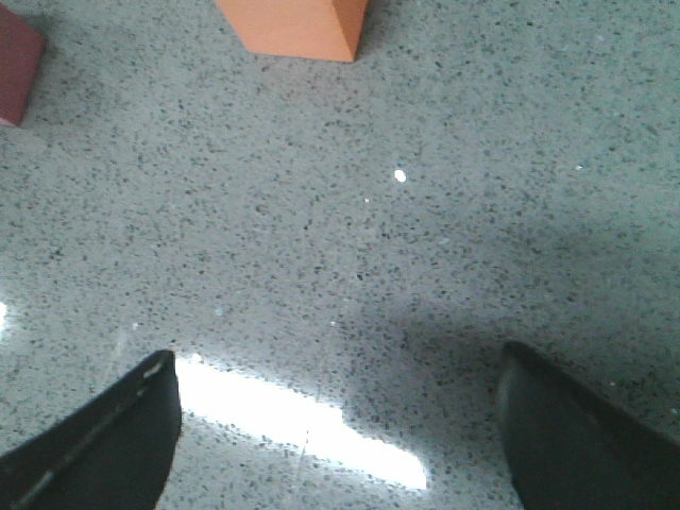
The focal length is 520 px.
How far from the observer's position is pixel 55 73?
12.73 inches

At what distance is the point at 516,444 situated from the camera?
0.106 m

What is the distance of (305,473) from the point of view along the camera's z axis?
9.66 inches

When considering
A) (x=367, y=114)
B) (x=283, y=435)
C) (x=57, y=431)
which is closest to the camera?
(x=57, y=431)

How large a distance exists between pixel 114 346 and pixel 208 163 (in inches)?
4.33

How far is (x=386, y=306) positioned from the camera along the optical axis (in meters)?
0.254

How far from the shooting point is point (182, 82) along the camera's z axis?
0.304 meters

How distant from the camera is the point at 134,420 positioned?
0.300 ft

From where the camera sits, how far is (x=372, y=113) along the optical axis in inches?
10.89

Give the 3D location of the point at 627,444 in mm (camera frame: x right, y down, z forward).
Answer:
(42, 29, 76)

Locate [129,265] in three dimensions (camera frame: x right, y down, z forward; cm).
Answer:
(-11.3, 1.2, 28.6)

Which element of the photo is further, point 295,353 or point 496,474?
point 295,353

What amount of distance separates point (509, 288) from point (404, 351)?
0.057 metres

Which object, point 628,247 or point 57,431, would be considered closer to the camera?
point 57,431

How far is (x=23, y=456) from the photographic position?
0.075m

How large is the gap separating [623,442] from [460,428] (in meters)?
0.170

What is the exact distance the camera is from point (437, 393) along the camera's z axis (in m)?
0.241

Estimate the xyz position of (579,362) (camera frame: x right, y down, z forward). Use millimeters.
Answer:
(107, 53, 232)

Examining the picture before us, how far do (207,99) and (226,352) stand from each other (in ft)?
0.466

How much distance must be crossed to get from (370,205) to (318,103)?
0.066 m

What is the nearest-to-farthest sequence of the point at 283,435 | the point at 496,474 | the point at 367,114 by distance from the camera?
1. the point at 496,474
2. the point at 283,435
3. the point at 367,114

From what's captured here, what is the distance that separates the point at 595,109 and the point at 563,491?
0.214m
